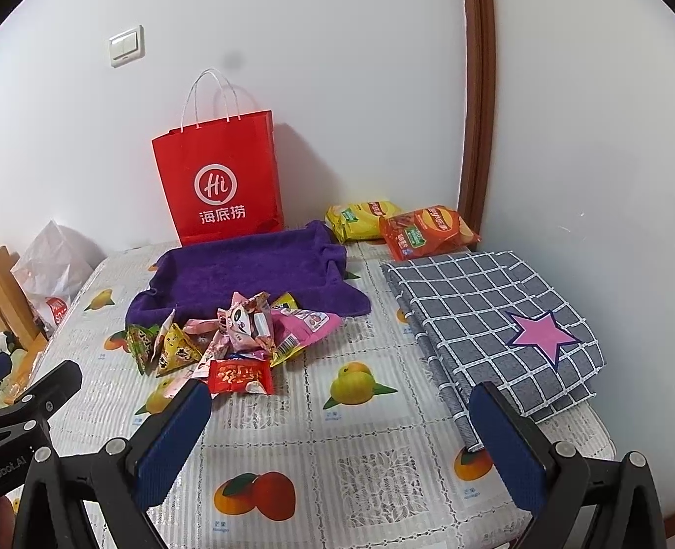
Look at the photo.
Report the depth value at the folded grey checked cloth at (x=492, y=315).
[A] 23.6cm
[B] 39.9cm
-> [B]
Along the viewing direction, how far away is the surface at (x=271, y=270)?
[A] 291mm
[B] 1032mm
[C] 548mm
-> [C]
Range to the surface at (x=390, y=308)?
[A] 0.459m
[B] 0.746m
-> [A]
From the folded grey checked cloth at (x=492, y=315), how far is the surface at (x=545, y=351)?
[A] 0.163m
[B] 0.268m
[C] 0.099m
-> [C]
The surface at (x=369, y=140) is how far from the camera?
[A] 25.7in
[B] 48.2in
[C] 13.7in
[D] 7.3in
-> [A]
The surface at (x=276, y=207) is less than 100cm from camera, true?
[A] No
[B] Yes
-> [B]
